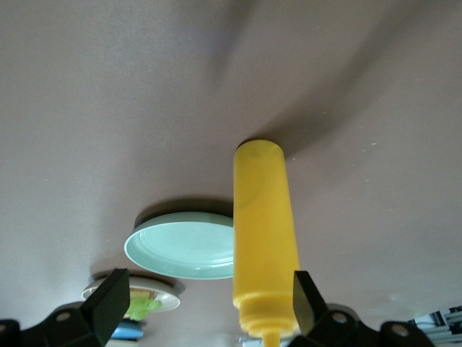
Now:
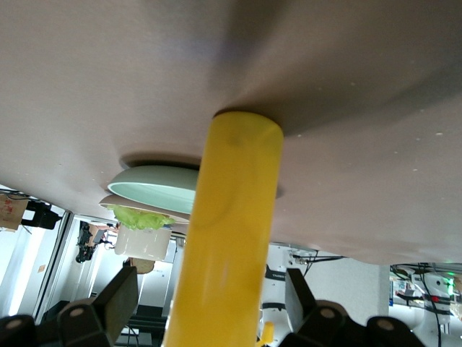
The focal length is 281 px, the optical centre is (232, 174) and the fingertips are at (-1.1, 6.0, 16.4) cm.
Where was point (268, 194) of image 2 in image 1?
[282, 185]
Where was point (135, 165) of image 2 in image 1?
[152, 217]
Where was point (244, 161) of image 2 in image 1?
[265, 163]
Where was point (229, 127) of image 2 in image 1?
[250, 148]
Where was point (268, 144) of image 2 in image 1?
[275, 154]
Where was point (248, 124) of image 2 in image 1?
[261, 144]
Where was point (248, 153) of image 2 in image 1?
[265, 159]
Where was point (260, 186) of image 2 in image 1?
[277, 178]
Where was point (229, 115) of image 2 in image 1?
[249, 142]
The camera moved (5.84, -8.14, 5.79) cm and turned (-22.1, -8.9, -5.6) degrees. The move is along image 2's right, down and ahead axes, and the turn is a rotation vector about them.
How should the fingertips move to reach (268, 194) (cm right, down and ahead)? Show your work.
In image 1: (282, 185)
Lens distortion: small
With the camera's turn undone = (282, 185) rotated by (22.1, 8.9, 5.6) degrees = (338, 78)
Disparity in y = 78 - 194 = -116 px
Pixels from centre = 78 - 174 = -96 px
Depth = (focal length * move down - pixels from centre * move ahead) / disparity = (281 * (-8.14) - (-96) * 5.79) / (-116) = (-2287.34 - (-555.84)) / (-116) = -1731.5 / (-116) = 14.9 cm
Right of the camera = (x - centre x) * depth / focal length = (268 - 232) * 14.9 / 281 = 1.9 cm
Down from the camera = (y - centre y) * depth / focal length = (194 - 174) * 14.9 / 281 = 1.1 cm
Offset = (right, down, depth) - fingertips = (1.9, 1.1, 14.9) - (-1.1, 6.0, 16.4) = (3.0, -4.9, -1.5) cm
Between the fingers? no
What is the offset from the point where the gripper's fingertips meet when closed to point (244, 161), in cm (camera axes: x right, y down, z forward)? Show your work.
In image 1: (265, 163)
Lens distortion: small
With the camera's turn undone = (265, 163) rotated by (22.1, 8.9, 5.6) degrees = (323, 51)
Disparity in y = 51 - 161 = -110 px
Pixels from centre = 51 - 174 = -123 px
Depth = (focal length * move down - pixels from centre * move ahead) / disparity = (281 * (-8.14) - (-123) * 5.79) / (-110) = (-2287.34 - (-712.17)) / (-110) = -1575.17 / (-110) = 14.3 cm
Right of the camera = (x - centre x) * depth / focal length = (244 - 232) * 14.3 / 281 = 0.6 cm
Down from the camera = (y - centre y) * depth / focal length = (161 - 174) * 14.3 / 281 = -0.7 cm
Offset = (right, down, depth) - fingertips = (0.6, -0.7, 14.3) - (-1.1, 6.0, 16.4) = (1.7, -6.7, -2.1) cm
Between the fingers? no
